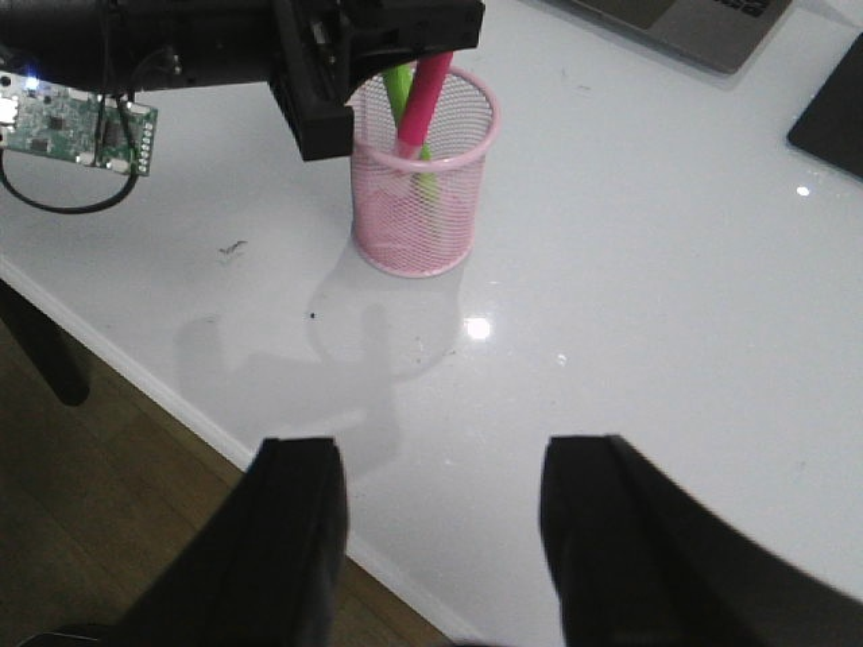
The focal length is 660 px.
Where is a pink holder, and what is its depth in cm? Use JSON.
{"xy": [414, 205], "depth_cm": 36.7}
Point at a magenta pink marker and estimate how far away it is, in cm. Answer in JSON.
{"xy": [429, 77], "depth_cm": 33.4}
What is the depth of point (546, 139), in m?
0.499
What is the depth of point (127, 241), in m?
0.424
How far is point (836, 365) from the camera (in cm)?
39.8
